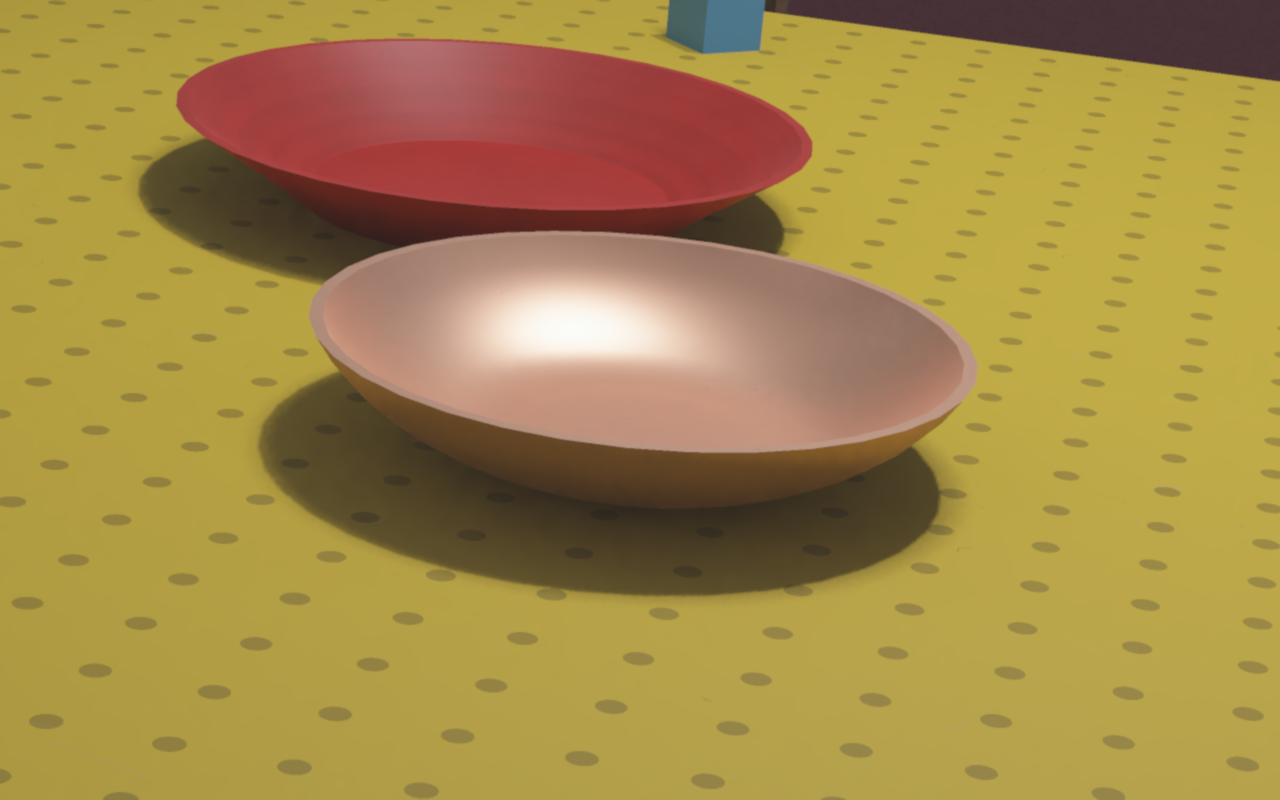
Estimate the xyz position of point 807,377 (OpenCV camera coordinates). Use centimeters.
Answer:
(3.9, -0.5, 73.9)

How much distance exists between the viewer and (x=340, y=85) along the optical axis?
3.036 feet

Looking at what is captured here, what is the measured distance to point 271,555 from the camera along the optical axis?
63.6 cm

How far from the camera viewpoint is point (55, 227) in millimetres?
826

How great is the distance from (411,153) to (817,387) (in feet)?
0.702

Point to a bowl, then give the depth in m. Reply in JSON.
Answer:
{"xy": [641, 364], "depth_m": 0.749}

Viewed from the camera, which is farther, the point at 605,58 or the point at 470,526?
the point at 605,58

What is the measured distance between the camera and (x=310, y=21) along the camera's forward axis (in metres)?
1.065

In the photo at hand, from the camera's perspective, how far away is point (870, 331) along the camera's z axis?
0.739m

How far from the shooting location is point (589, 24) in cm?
109.6

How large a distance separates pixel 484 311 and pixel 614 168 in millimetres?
173

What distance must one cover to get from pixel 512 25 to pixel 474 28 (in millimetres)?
16

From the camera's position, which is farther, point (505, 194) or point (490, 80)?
point (490, 80)

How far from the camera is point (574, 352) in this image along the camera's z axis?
2.457 ft

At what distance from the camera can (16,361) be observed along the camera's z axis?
0.729 metres

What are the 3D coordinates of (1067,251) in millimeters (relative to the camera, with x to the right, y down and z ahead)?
(119, -41, 888)

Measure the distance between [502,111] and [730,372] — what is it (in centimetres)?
21.5

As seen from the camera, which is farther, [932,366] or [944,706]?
[932,366]
